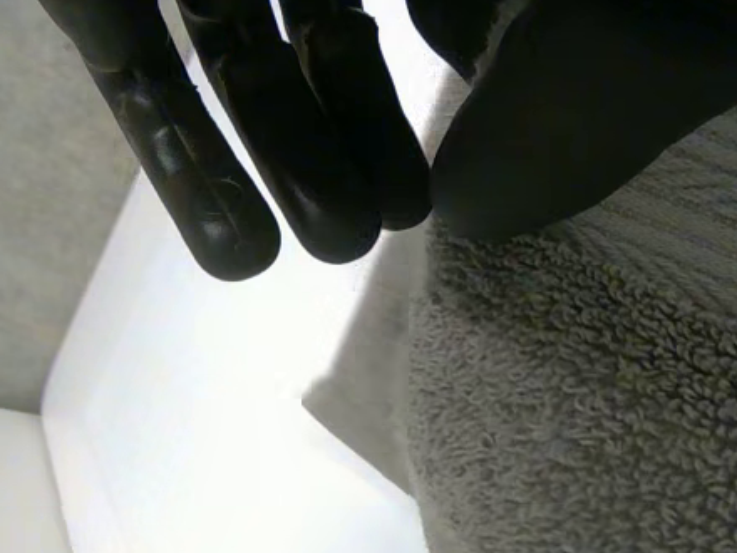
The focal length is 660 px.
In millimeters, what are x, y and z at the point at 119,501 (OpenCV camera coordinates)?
(-175, 159, 475)

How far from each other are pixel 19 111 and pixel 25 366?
25.5 centimetres

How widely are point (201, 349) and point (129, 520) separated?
127mm

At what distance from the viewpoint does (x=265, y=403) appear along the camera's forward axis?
1.186 ft

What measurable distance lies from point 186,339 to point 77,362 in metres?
0.233

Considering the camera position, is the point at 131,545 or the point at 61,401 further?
the point at 61,401

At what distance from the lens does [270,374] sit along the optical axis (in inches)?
14.43

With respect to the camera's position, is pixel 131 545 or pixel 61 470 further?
pixel 61 470

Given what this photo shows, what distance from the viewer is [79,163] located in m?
0.656

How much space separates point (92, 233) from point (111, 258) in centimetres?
4.3

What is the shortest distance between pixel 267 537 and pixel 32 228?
46.0 centimetres

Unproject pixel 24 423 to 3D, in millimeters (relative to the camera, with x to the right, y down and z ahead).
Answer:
(-342, 146, 676)

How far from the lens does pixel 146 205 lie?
2.060 feet

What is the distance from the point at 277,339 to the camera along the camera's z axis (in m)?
0.371

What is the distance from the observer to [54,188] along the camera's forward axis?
652 mm

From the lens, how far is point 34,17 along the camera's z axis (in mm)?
600

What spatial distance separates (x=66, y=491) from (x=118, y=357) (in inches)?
4.86

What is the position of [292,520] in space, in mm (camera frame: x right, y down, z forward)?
(-36, 116, 317)

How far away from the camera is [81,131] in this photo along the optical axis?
64.7 cm

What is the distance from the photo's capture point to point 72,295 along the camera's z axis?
690mm
